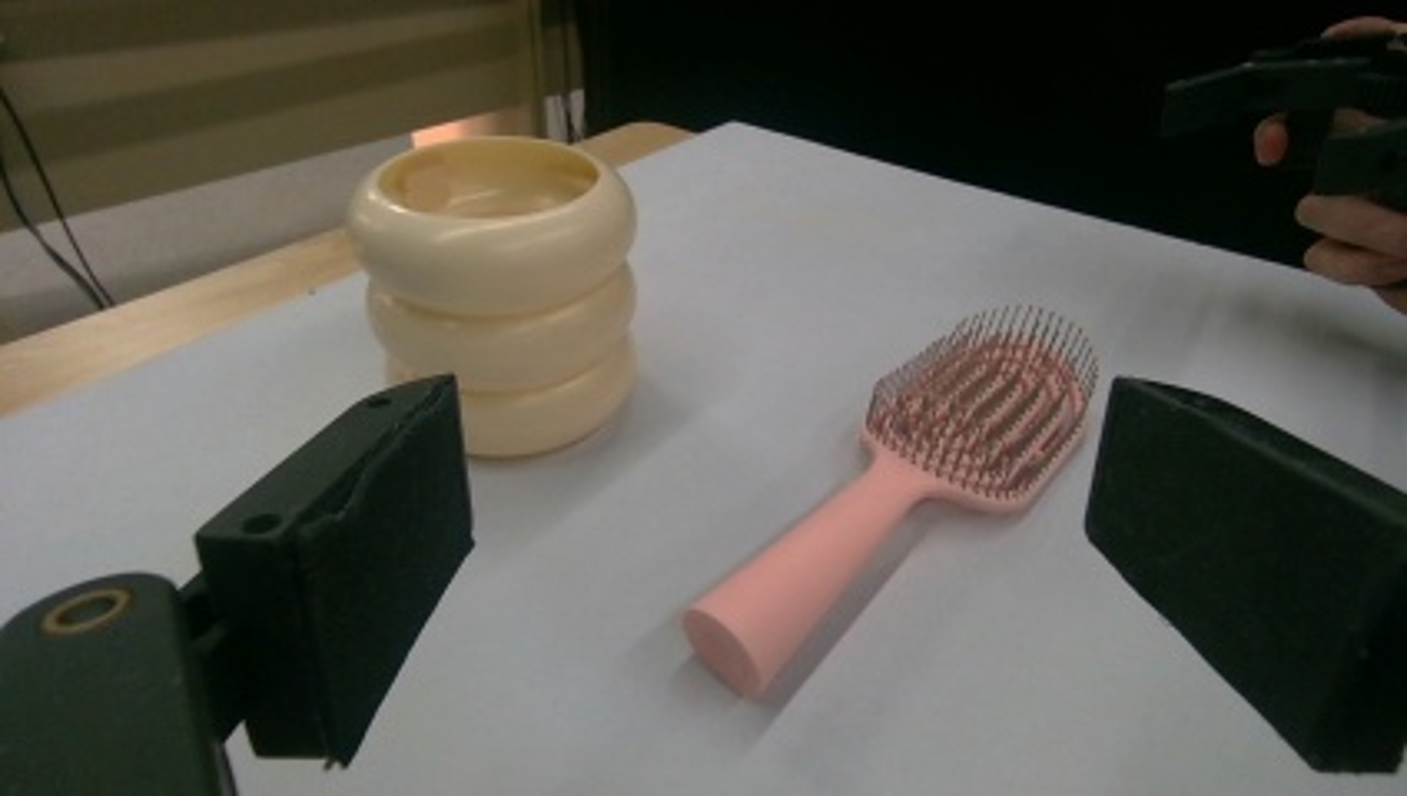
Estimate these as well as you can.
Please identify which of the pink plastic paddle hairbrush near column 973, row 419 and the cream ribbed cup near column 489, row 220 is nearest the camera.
the cream ribbed cup
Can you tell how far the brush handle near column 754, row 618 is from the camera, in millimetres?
approx. 203 mm
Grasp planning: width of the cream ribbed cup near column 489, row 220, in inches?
approx. 4 in
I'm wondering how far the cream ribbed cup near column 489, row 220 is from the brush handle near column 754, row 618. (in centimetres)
approx. 15 cm
